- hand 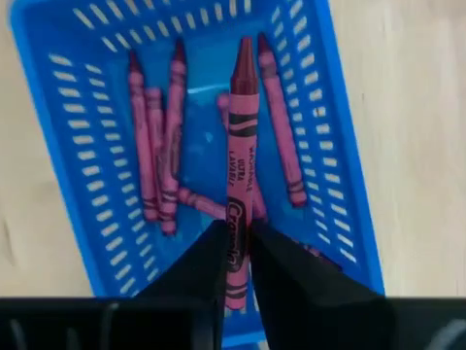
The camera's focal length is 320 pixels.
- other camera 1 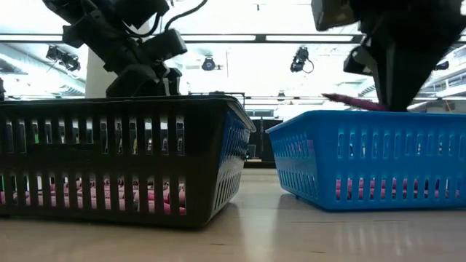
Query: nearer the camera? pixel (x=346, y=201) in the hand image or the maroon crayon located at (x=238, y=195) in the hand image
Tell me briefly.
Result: The maroon crayon located at (x=238, y=195) in the hand image is closest.
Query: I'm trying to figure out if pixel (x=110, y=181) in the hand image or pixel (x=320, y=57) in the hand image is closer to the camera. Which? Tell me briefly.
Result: Pixel (x=320, y=57) in the hand image is nearer the lens.
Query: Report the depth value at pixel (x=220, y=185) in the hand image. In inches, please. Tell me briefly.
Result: 6.9 in.
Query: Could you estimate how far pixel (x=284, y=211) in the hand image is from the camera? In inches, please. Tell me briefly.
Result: Pixel (x=284, y=211) in the hand image sits about 6.9 in away.
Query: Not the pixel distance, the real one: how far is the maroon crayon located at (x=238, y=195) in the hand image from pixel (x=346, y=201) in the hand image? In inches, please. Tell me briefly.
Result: Roughly 2.1 in in a straight line.
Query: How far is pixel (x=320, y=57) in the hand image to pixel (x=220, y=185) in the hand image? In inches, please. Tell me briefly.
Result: Looks like 3.3 in.
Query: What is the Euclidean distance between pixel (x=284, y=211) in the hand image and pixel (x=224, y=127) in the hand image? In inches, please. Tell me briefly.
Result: Estimated: 2.2 in.
